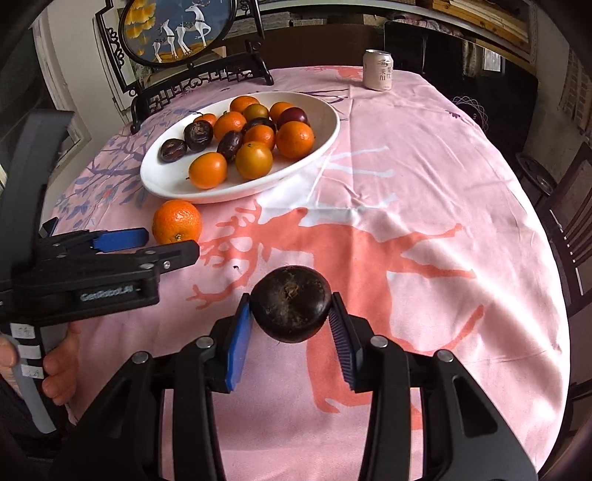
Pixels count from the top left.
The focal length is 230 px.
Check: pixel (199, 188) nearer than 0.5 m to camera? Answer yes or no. Yes.
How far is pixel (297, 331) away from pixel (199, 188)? 0.190 m.
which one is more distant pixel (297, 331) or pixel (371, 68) Pixel (371, 68).
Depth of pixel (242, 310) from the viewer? 0.100 m.
